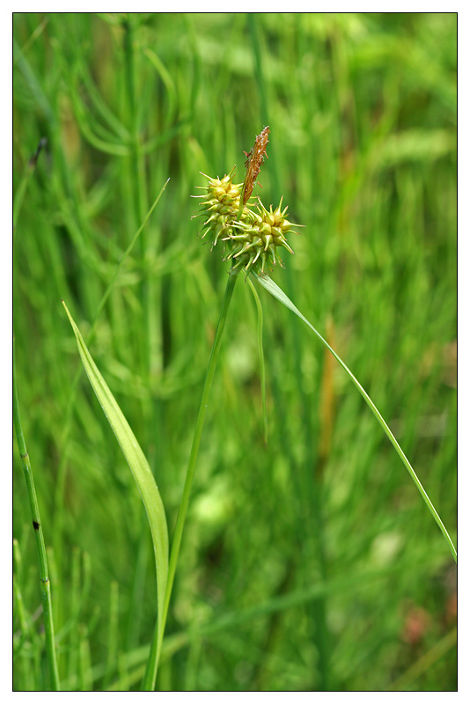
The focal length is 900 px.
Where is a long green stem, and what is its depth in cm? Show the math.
Position in the image: (187, 492)
Opposite edges: (145, 689), (230, 274)
Apparent span = √((230 - 145)² + (689 - 274)²) = 424 px
Real span ≈ 8.2 cm
Depth = focal length · real span / apparent span = 900 · 8.2 / 424 = 17.4 cm
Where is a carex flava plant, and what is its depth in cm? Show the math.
Position in the image: (255, 259)
Opposite edges: (145, 690), (268, 131)
Apparent span = √((268 - 145)² + (690 - 131)²) = 572 px
Real span ≈ 9.9 cm
Depth = focal length · real span / apparent span = 900 · 9.9 / 572 = 15.6 cm
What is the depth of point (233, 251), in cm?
15.5
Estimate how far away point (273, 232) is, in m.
0.154
